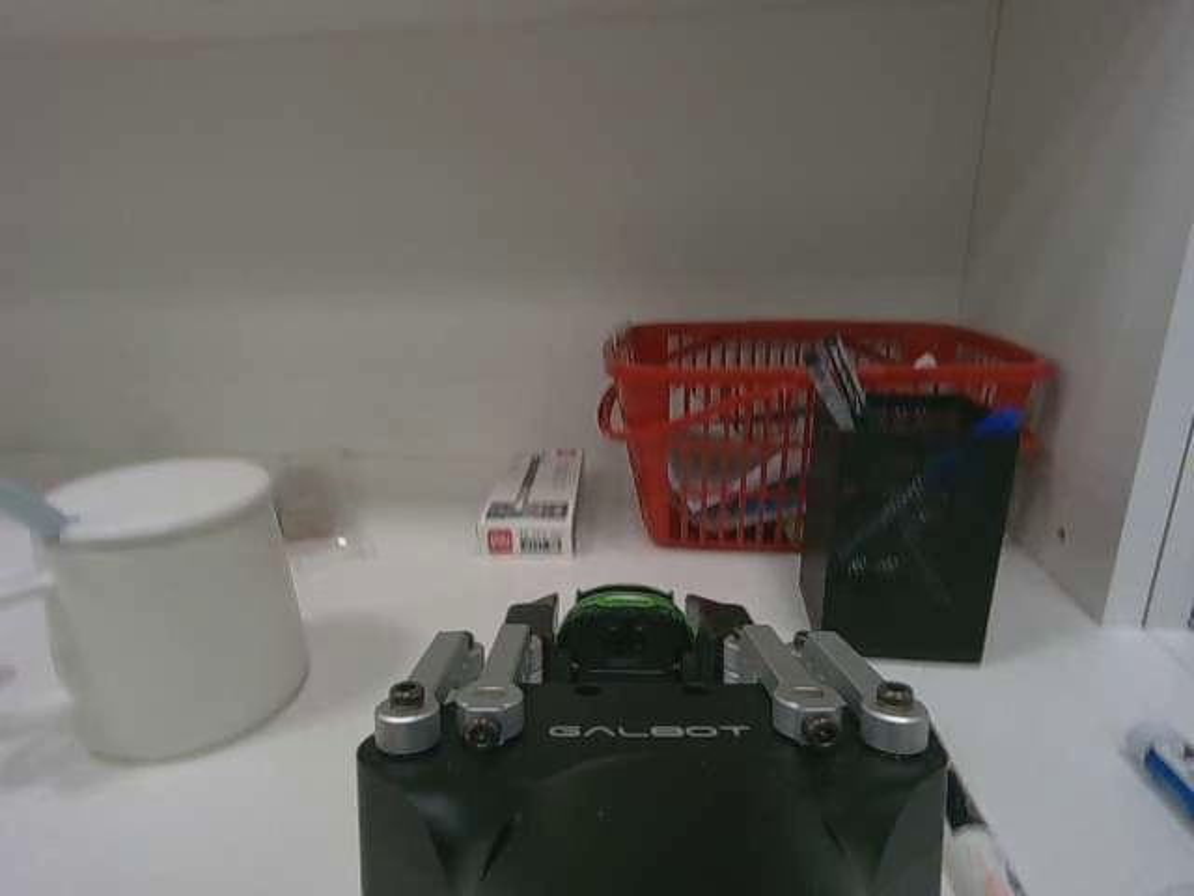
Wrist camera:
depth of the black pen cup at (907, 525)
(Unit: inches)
Roughly 12.1 inches.

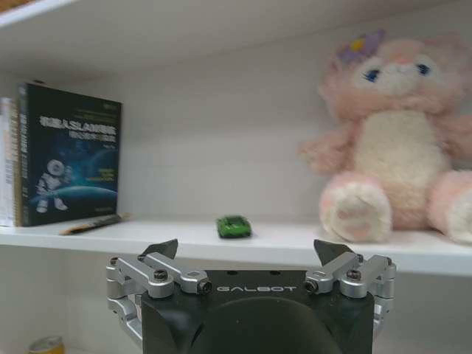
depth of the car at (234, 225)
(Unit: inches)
Roughly 13.4 inches.

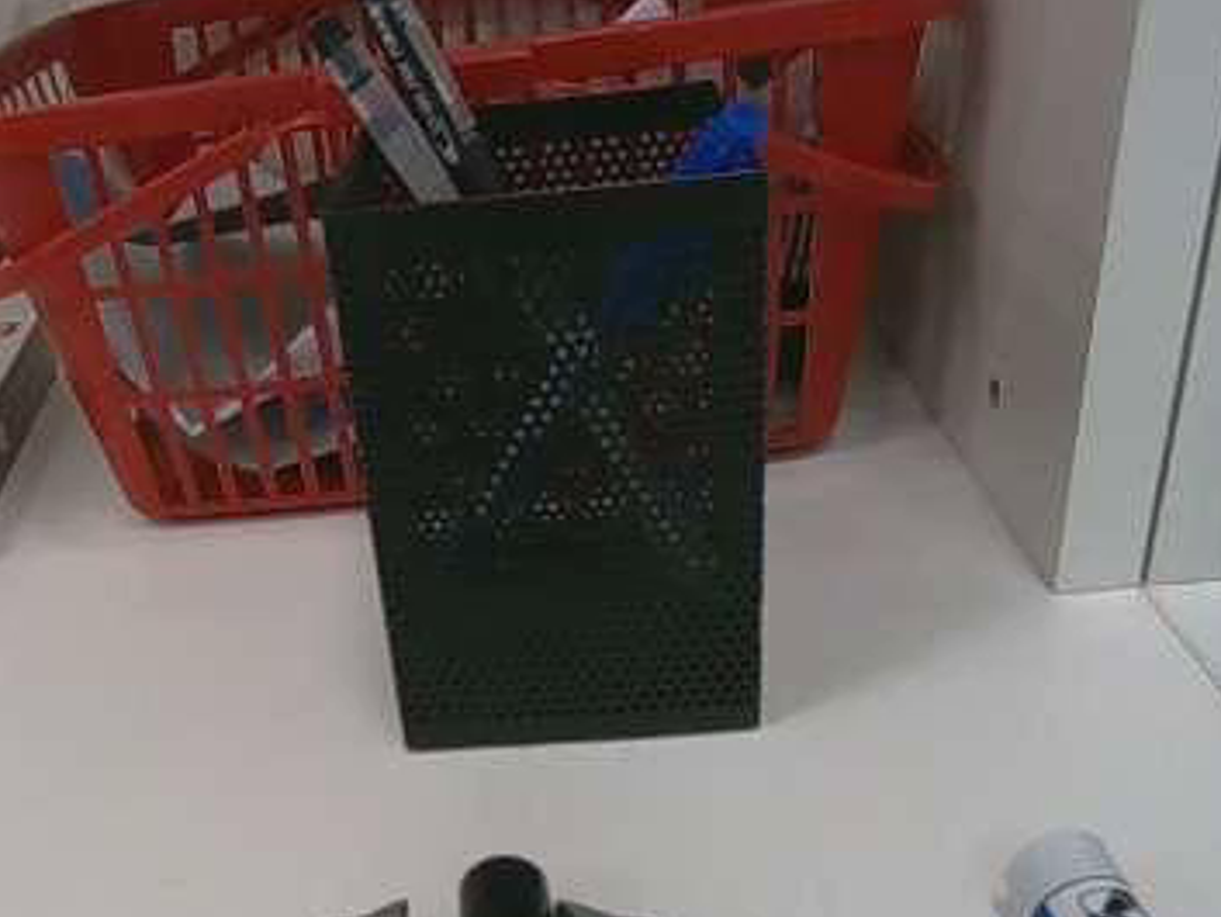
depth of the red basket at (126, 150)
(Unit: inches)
Roughly 11.9 inches.

